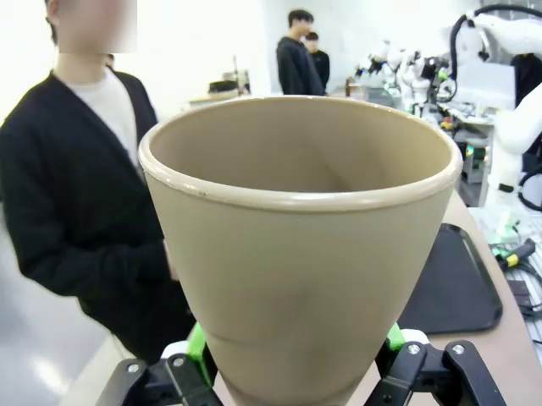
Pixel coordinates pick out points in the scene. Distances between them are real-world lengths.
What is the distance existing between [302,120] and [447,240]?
0.66 m

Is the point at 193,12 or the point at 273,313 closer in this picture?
the point at 273,313

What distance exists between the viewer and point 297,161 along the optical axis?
118 mm

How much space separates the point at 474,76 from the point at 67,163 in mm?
2525

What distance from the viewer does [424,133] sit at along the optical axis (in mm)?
82

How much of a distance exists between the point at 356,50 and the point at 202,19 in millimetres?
2518

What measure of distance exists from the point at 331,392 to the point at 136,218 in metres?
0.56

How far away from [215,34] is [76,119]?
488.6 centimetres

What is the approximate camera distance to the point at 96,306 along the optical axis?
0.55 metres

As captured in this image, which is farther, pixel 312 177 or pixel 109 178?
pixel 109 178

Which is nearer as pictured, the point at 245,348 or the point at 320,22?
the point at 245,348

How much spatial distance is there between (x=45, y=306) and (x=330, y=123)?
159.1 cm

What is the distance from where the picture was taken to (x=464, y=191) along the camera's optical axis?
2502 millimetres

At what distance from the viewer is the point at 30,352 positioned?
3.270ft

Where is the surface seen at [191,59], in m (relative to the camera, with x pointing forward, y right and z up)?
(4.373, -1.238, 2.334)

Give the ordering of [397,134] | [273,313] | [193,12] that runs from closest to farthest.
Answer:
1. [273,313]
2. [397,134]
3. [193,12]

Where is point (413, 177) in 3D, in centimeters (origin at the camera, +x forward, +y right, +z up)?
(9.0, 4.5, 1.0)

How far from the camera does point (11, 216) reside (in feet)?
1.27

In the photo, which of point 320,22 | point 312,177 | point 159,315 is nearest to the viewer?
point 312,177

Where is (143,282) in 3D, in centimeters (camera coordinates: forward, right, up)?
(56.2, -25.0, -14.6)

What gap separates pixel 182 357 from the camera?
9.2 cm

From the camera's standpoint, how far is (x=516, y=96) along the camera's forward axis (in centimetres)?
156.2

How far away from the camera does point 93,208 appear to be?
50.2 cm
